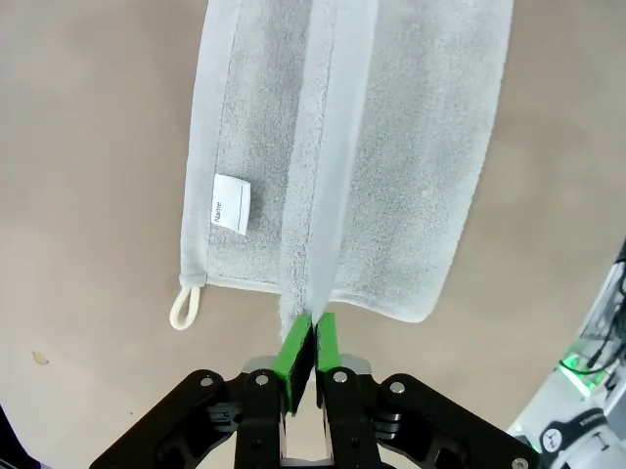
deeper object, the point at (576, 385) vs the point at (207, 248) ... the point at (576, 385)
distance between the point at (207, 248) and the point at (576, 385) ... 56.8 centimeters
depth reading for the point at (81, 82) ... 16.8 centimeters
measured depth of the point at (84, 31) ... 15.5 centimeters
the point at (245, 356) depth ... 25.2 centimeters
the point at (577, 273) camera depth ... 24.5 centimeters
camera range to the point at (395, 329) ... 25.1 centimeters
